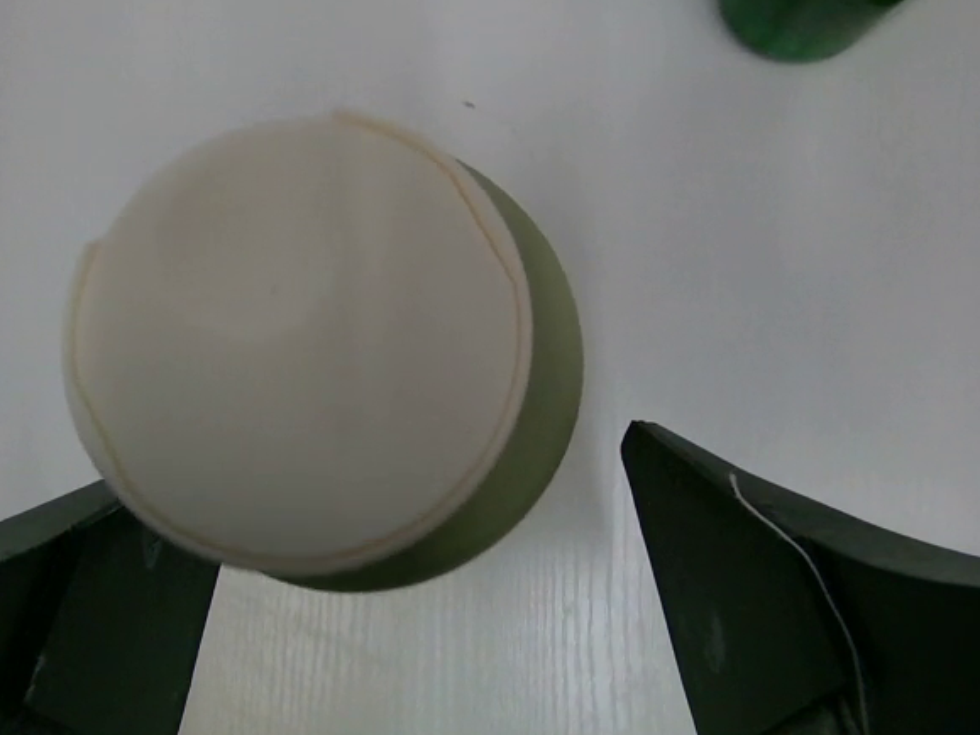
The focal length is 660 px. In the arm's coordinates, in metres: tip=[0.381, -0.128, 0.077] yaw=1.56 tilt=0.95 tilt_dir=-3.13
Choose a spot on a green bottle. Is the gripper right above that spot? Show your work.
Green bottle: at (799, 4)
Spot straight below the gripper: (437, 444)
Gap right in the picture ≈ 0.102 m
Gap up in the picture ≈ 0.126 m
Picture right, in the arm's axes = (cos(yaw), sin(yaw)) = (cos(1.56), sin(1.56)) = (0.011, 1.000)
Picture up, in the arm's axes = (-sin(yaw), cos(yaw)) = (-1.000, 0.011)
Move = gap right * picture right + gap up * picture up = 0.102 * (0.011, 1.000) + 0.126 * (-1.000, 0.011) = (-0.125, 0.103) m
Goal = tip + move = (0.381, -0.128) + (-0.125, 0.103) = (0.256, -0.025) m
Length of the move = sqrt((-0.125)^2 + 0.103^2) = 0.162 m
Lined up (within 0.02 m)? 0.162 >= 0.02, so no
